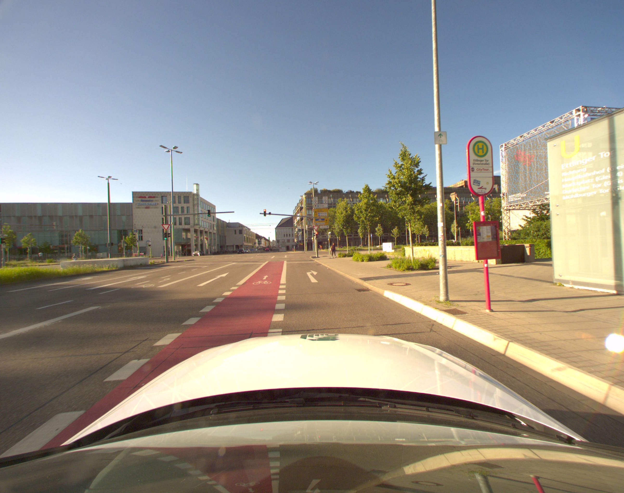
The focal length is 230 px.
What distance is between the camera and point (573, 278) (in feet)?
20.7

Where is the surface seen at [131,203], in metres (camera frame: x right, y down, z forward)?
(-58.07, -12.97, 73.44)

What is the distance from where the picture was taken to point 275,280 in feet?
35.3

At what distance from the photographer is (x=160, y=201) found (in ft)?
246

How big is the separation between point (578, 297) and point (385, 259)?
45.2ft

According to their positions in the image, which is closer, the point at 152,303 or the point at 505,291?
the point at 505,291

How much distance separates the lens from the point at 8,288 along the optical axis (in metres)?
9.79

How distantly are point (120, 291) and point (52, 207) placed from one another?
3711 inches

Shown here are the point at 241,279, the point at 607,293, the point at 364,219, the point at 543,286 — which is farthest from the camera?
the point at 364,219

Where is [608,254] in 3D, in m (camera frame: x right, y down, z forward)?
(7.04, 0.22, 5.63)

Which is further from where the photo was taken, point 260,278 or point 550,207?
point 260,278

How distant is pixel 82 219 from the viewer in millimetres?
71070

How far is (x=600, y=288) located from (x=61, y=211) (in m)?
106

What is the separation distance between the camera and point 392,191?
1342 centimetres

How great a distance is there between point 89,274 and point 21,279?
11.8 ft

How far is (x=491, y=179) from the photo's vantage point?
4.67 meters

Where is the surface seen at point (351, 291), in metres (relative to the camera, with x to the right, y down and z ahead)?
(1.18, 1.54, 7.78)

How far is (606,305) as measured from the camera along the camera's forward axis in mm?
4712

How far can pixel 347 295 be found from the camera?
24.0 feet

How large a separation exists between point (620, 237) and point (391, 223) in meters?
76.9

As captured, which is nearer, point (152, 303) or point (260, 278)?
point (152, 303)

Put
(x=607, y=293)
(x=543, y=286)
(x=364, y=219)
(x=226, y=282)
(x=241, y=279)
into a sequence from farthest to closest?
(x=364, y=219) → (x=241, y=279) → (x=226, y=282) → (x=543, y=286) → (x=607, y=293)

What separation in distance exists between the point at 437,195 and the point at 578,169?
13.8 ft
